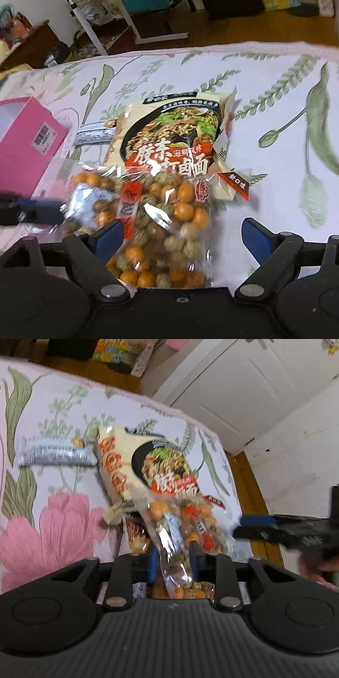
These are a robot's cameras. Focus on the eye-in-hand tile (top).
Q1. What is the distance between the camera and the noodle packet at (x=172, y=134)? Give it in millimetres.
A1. 255 millimetres.

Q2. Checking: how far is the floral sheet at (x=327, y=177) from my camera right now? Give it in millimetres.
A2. Maybe 200 millimetres.

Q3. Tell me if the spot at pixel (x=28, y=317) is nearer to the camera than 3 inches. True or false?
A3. True.

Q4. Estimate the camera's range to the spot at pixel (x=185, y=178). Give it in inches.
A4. The depth is 9.1 inches.

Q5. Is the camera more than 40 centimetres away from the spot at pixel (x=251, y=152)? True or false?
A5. False.

